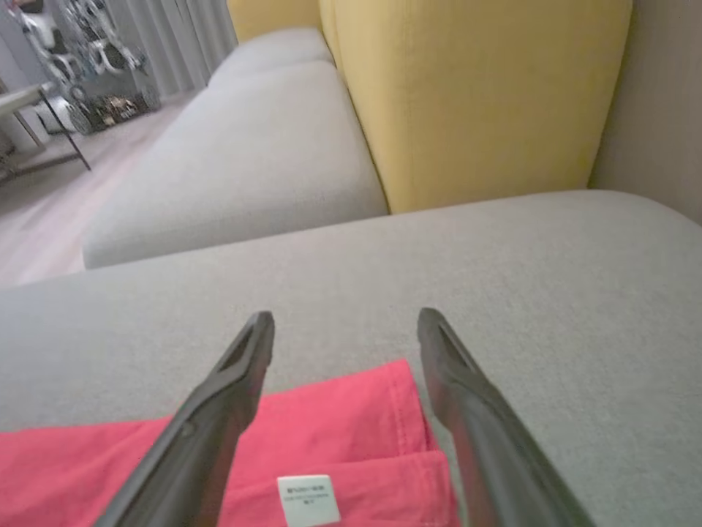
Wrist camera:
Is the surface at column 643, row 320 nearer to the camera than the surface at column 110, row 287, or the other way round?
the surface at column 643, row 320
how far away is the surface at column 98, row 493 from the camera in this shot
around 8.2 inches
What depth would a depth sensor at the camera report for the surface at column 605, row 410?
around 8.7 inches
hey which is further back, the surface at column 406, row 339 or the surface at column 608, row 72
the surface at column 608, row 72
Depth to the surface at column 536, row 393, please.
around 9.2 inches
